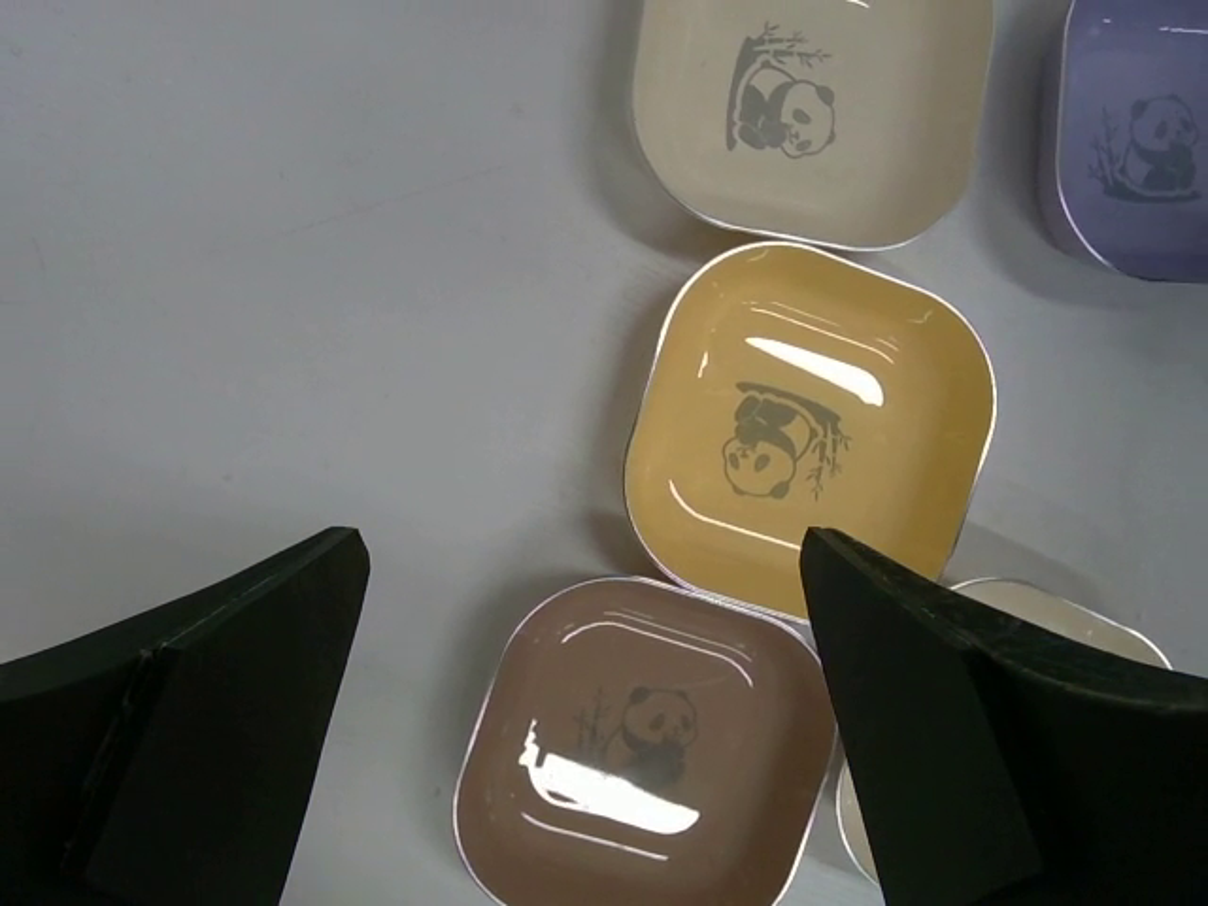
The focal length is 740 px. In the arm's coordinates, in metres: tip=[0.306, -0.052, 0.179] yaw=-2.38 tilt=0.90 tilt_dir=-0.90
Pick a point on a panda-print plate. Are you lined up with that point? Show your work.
Panda-print plate: pixel (816, 121)
Spot straight below the gripper: (549, 501)
Error right in the picture ~ 0.116 m
Error up in the picture ~ 0.164 m
Picture right, in the arm's axes = (cos(yaw), sin(yaw)) = (cos(-2.38), sin(-2.38)) = (-0.724, -0.690)
Picture up, in the arm's axes = (-sin(yaw), cos(yaw)) = (0.690, -0.724)
Move = error right * picture right + error up * picture up = 0.116 * (-0.724, -0.690) + 0.164 * (0.690, -0.724) = (0.029, -0.199) m
New position = tip + move = (0.306, -0.052) + (0.029, -0.199) = (0.335, -0.251) m
Length of the move = sqrt(0.029**2 + (-0.199)**2) = 0.201 m
Lined up (within 0.02 m)? 0.201 >= 0.02, so no
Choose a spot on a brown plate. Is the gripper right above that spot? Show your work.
Brown plate: pixel (652, 746)
Spot straight below the gripper: (549, 501)
Error right in the picture ~ 0.045 m
Error up in the picture ~ -0.108 m
Picture right, in the arm's axes = (cos(yaw), sin(yaw)) = (cos(-2.38), sin(-2.38)) = (-0.724, -0.690)
Picture up, in the arm's axes = (-sin(yaw), cos(yaw)) = (0.690, -0.724)
Move = error right * picture right + error up * picture up = 0.045 * (-0.724, -0.690) + (-0.108) * (0.690, -0.724) = (-0.107, 0.047) m
New position = tip + move = (0.306, -0.052) + (-0.107, 0.047) = (0.199, -0.005) m
Length of the move = sqrt((-0.107)**2 + 0.047**2) = 0.117 m
Lined up (within 0.02 m)? 0.117 >= 0.02, so no
